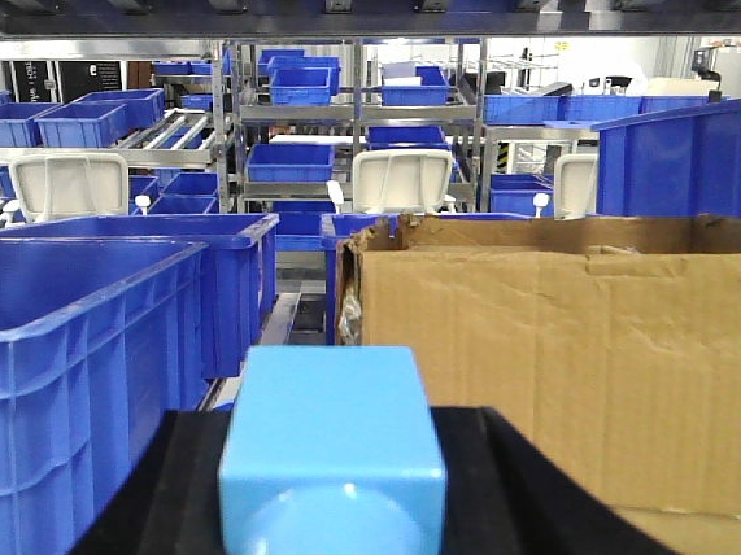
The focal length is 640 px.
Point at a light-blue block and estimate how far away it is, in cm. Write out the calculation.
Location: (332, 473)
Edge pixels: (221, 479), (445, 479)
Span in the image = 445 - 221 = 224 px
Real span ~ 2.9 cm
Depth = focal length * real span / span in the image = 640 * 2.9 / 224 = 8.3 cm
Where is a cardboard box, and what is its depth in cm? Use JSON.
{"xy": [592, 327], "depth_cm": 38.1}
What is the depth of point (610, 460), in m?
0.391
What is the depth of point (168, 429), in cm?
10.4
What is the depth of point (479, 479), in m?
0.094
